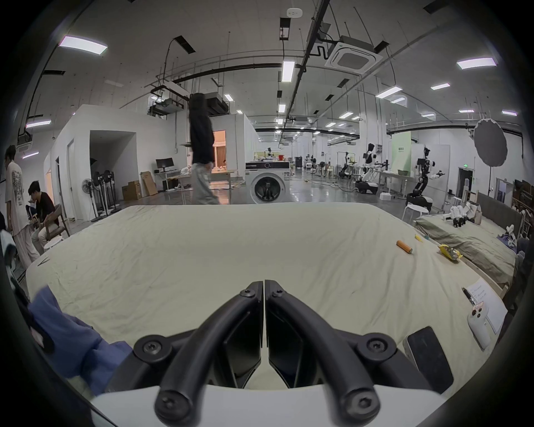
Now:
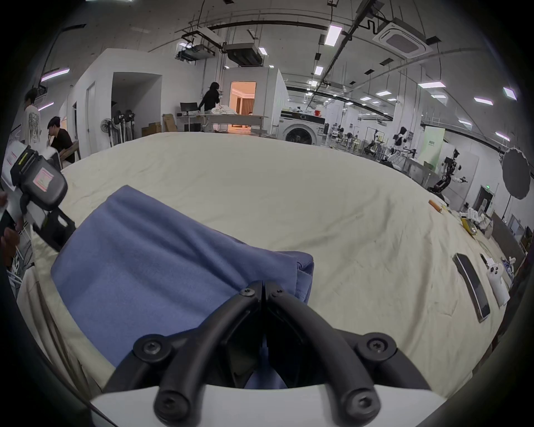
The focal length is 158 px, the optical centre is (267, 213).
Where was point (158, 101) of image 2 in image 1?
[135, 159]
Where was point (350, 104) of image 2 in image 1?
[318, 133]
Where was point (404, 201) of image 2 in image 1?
[354, 273]
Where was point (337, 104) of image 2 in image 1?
[306, 135]
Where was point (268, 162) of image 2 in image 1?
[208, 260]
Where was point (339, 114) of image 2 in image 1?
[310, 145]
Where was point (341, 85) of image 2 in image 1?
[306, 117]
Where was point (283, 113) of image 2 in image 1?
[248, 166]
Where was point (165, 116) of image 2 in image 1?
[143, 173]
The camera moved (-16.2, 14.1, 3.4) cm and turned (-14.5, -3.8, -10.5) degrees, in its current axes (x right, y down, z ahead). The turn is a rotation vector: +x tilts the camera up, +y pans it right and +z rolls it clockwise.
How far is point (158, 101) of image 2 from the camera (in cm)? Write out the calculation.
Match in image 1: (135, 159)
Lens distortion: too large to triangulate
Depth by eye ≈ 353.9 cm
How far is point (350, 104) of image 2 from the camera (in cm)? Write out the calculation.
Match in image 1: (318, 133)
Lens distortion: too large to triangulate
Depth by eye ≈ 565.8 cm
